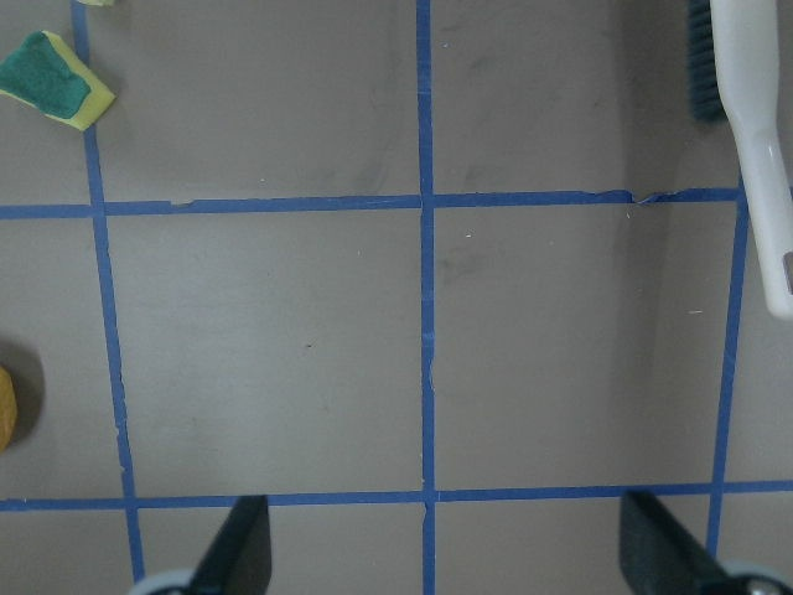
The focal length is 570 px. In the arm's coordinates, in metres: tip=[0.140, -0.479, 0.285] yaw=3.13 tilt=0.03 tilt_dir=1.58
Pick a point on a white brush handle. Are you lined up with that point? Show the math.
White brush handle: at (745, 24)
Going straight down, the gripper lands at: (415, 326)
Error right in the image ≈ 0.208 m
Error up in the image ≈ 0.201 m
Image right, in the arm's axes = (cos(yaw), sin(yaw)) = (cos(3.13), sin(3.13)) = (-1.000, 0.012)
Image up, in the arm's axes = (-sin(yaw), cos(yaw)) = (-0.012, -1.000)
Move = error right · image right + error up · image up = 0.208 · (-1.000, 0.012) + 0.201 · (-0.012, -1.000) = (-0.210, -0.199) m
Target = tip + move = (0.140, -0.479) + (-0.210, -0.199) = (-0.070, -0.678) m
Length of the move = √((-0.210)² + (-0.199)²) = 0.289 m
Lined up (within 0.02 m)? 0.289 ≥ 0.02, so no
